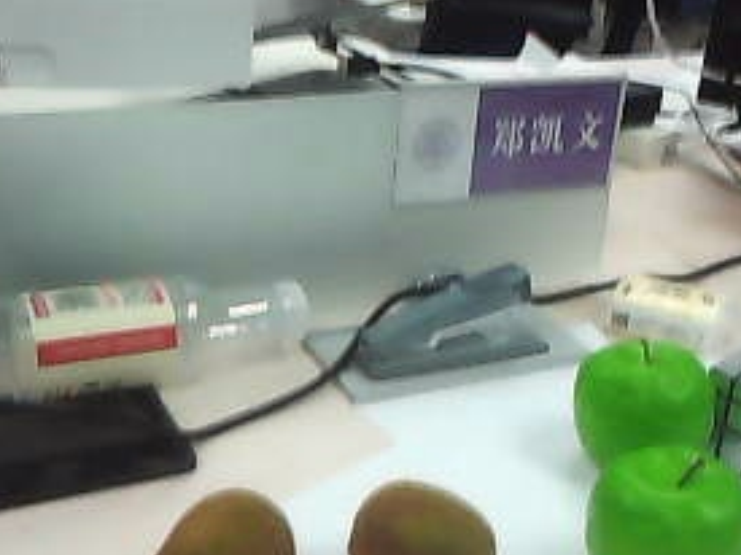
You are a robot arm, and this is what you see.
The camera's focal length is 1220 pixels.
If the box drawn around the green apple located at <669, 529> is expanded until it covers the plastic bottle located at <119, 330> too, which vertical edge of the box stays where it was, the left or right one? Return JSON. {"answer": "right"}
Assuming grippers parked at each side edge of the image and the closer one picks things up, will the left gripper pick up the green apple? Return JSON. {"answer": "no"}
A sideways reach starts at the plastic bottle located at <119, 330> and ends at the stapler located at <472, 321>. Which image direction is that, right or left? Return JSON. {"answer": "right"}
